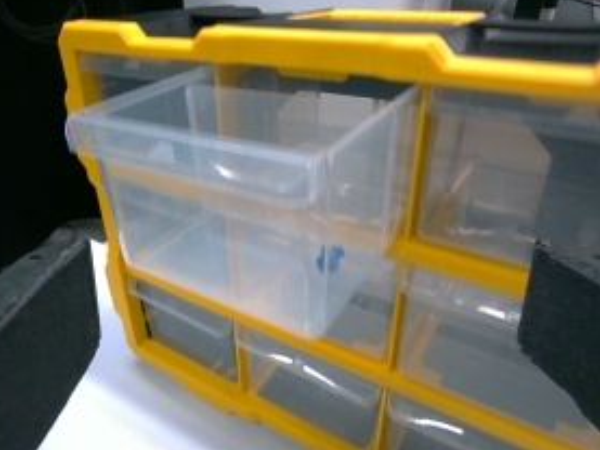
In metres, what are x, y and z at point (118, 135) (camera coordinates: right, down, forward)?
(-0.070, -0.035, 0.177)

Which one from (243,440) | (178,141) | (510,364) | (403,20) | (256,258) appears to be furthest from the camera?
(243,440)

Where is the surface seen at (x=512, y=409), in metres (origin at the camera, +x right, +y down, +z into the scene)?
(0.115, 0.101, 0.263)

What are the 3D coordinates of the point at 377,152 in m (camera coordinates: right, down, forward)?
(0.030, -0.028, 0.187)

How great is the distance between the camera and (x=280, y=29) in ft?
0.80

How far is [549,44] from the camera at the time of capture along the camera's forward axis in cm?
22.9

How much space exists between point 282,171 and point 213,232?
59 millimetres

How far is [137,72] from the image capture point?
28.8 centimetres

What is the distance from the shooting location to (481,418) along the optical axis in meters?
0.27

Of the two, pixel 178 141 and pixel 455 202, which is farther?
pixel 455 202

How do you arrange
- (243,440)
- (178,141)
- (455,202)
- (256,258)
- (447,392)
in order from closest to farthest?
(178,141) < (256,258) < (455,202) < (447,392) < (243,440)

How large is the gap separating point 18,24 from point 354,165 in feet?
4.87

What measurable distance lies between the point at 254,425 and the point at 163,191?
275 millimetres

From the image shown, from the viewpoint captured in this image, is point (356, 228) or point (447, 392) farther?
point (447, 392)

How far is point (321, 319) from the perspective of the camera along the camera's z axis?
0.18 m

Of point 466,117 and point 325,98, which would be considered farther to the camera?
point 325,98

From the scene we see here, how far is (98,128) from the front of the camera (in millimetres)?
182

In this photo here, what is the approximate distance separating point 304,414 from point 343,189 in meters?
0.26

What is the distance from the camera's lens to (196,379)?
0.41 metres

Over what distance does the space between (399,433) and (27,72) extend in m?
1.51

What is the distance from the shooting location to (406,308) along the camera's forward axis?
27.3 cm

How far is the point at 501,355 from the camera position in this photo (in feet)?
0.83

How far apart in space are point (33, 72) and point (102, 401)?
1.32m
